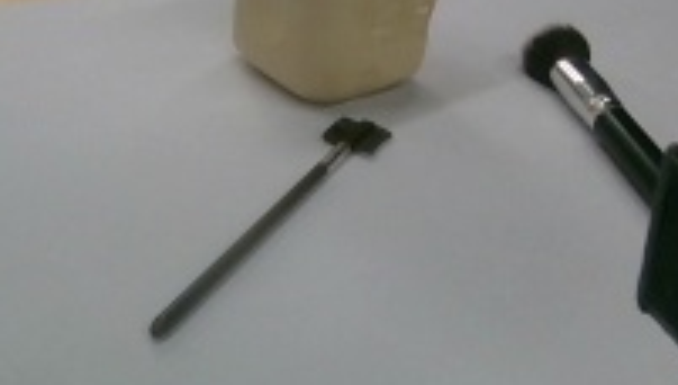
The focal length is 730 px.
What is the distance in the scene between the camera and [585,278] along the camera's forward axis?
11.03 inches

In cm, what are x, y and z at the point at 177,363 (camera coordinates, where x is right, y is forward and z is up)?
(-4.9, 21.8, -5.1)

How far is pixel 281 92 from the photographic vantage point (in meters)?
0.36

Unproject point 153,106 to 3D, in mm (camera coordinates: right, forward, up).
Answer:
(-88, 338, 41)

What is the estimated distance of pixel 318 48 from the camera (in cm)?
33.5

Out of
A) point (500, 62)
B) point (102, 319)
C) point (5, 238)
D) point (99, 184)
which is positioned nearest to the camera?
point (102, 319)

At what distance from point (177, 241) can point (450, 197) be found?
0.376 ft

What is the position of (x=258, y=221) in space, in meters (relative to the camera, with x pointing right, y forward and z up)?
(-0.031, 0.272, -0.010)

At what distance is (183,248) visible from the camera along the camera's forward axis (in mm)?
259

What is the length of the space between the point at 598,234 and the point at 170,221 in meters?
0.17

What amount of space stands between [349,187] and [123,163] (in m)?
0.09

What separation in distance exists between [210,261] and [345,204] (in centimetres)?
6.4

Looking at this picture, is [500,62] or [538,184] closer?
[538,184]

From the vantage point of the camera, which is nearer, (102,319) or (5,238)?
(102,319)

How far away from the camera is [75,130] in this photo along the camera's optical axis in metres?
0.31

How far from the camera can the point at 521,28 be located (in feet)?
1.57

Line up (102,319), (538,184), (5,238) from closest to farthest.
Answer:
(102,319), (5,238), (538,184)

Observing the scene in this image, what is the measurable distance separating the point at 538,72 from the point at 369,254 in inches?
7.34

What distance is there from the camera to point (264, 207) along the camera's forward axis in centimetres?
28.6

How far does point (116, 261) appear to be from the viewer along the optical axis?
248mm

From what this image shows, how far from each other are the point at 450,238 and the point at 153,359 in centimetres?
12.4

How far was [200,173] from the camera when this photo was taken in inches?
11.71

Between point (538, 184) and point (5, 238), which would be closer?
point (5, 238)
